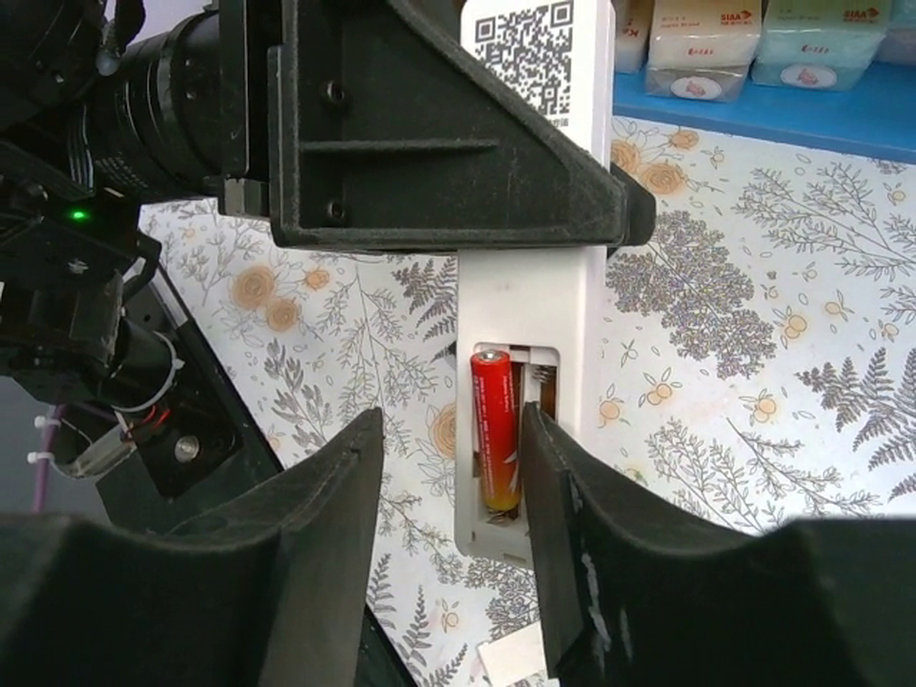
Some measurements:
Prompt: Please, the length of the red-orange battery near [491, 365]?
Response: The estimated length of the red-orange battery near [491, 365] is 43 millimeters.

